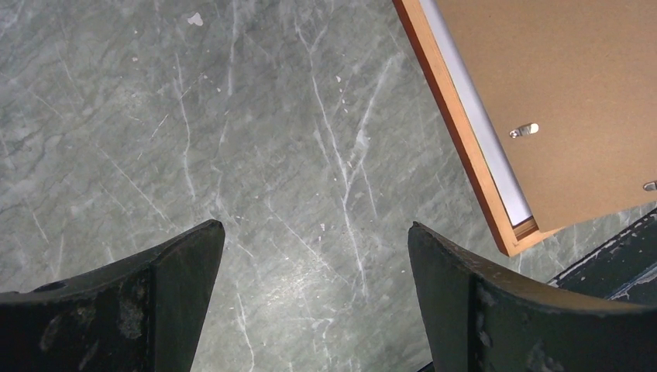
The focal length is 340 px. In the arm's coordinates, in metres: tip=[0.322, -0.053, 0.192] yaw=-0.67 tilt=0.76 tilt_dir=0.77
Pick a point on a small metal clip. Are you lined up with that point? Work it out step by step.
Small metal clip: pixel (528, 129)
Going straight down, the gripper lands at: (299, 181)
Error right in the image ≈ 0.220 m
Error up in the image ≈ 0.053 m
Image right, in the arm's axes = (cos(yaw), sin(yaw)) = (cos(-0.67), sin(-0.67)) = (0.784, -0.621)
Image up, in the arm's axes = (-sin(yaw), cos(yaw)) = (0.621, 0.784)
Move = error right × image right + error up × image up = 0.220 × (0.784, -0.621) + 0.053 × (0.621, 0.784) = (0.205, -0.095) m
New position = tip + move = (0.322, -0.053) + (0.205, -0.095) = (0.527, -0.148) m
Distance to move = √(0.205² + (-0.095)²) = 0.226 m
Lined up (within 0.02 m)? 0.226 ≥ 0.02, so no
